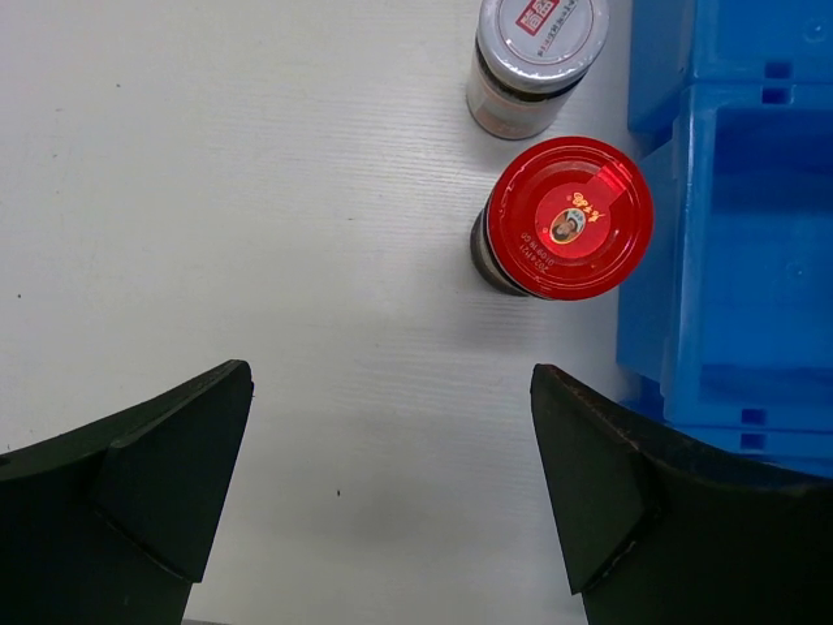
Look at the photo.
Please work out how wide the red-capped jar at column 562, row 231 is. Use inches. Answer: 2.6 inches
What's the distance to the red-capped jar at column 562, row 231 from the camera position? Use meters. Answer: 0.204 meters
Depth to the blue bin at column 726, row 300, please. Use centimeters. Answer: 32.9 centimeters
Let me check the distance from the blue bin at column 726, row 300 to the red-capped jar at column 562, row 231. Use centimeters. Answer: 19.3 centimeters
